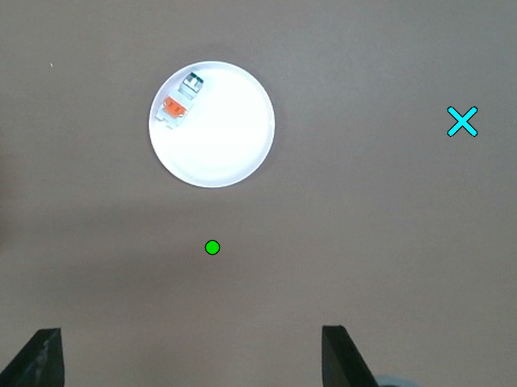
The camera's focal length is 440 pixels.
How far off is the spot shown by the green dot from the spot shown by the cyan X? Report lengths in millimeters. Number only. 423
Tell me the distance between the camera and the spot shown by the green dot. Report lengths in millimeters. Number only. 682
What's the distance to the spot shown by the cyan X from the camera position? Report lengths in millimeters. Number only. 681
